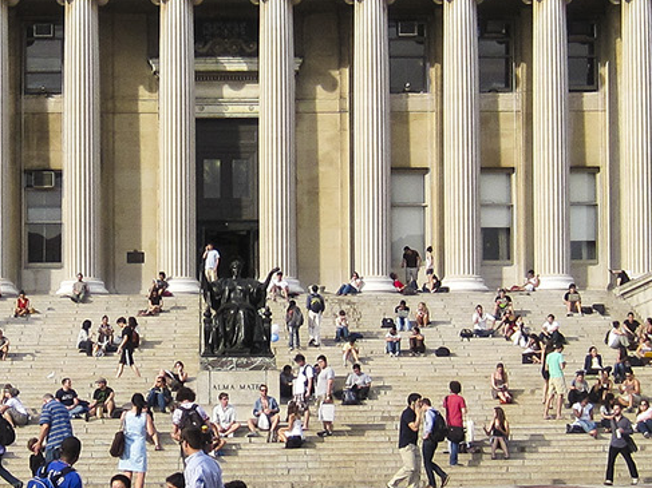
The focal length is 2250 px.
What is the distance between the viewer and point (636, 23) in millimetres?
56029

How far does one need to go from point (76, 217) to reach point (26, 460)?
17.0m

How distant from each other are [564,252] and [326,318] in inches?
308

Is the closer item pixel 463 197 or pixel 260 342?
pixel 260 342

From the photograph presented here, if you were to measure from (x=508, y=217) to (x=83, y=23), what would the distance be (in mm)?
12120

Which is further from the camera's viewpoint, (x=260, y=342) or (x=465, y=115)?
(x=465, y=115)

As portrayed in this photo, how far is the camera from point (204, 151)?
2291 inches

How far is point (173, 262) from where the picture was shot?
5474cm

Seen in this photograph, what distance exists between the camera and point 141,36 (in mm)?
58224

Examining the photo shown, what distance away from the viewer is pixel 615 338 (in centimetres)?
4676

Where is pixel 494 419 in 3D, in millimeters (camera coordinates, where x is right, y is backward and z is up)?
(2809, -38410, -2931)

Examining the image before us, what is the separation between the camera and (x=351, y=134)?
5764 cm

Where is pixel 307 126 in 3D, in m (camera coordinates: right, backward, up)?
(-0.48, -58.25, 3.04)

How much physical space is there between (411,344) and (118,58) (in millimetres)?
14487

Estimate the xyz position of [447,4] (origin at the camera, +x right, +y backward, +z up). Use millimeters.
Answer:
(3003, -55855, 5921)

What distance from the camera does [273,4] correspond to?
55.2 metres

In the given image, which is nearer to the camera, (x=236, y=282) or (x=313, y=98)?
(x=236, y=282)

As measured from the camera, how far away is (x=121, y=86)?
2290 inches

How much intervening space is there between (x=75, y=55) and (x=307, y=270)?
327 inches

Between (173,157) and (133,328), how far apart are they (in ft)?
32.6

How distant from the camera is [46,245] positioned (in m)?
57.6
